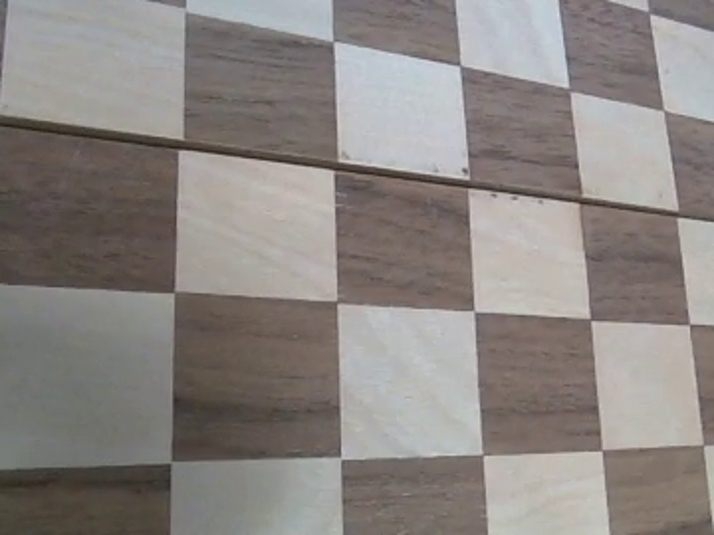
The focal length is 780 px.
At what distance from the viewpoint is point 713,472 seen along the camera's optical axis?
0.577 ft

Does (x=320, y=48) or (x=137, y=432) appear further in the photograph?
(x=320, y=48)

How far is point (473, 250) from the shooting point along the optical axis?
6.61 inches

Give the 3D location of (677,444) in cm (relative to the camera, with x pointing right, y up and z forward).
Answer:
(7.5, -4.2, 17.4)

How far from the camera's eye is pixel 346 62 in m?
0.17

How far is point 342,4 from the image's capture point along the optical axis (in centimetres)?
17.3

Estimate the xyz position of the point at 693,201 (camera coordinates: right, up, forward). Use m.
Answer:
(0.088, 0.017, 0.197)

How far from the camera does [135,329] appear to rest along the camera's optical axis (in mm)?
138

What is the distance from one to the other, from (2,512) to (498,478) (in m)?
0.09

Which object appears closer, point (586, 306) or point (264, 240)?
point (264, 240)

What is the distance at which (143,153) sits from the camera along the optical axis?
147 mm

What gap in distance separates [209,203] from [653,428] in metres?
0.11

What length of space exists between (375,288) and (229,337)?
0.03 m

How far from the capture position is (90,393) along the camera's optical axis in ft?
0.43

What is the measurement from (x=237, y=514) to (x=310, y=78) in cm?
8.8

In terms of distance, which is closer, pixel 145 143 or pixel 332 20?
pixel 145 143

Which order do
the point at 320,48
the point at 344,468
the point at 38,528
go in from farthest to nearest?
the point at 320,48, the point at 344,468, the point at 38,528

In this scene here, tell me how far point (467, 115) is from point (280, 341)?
0.228ft

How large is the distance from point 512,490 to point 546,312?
0.132ft

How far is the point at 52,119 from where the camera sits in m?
0.14

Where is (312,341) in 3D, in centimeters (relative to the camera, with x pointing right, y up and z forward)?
(-0.8, -1.4, 14.9)

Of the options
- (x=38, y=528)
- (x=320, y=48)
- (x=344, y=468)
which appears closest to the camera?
(x=38, y=528)

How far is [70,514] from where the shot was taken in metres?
0.13
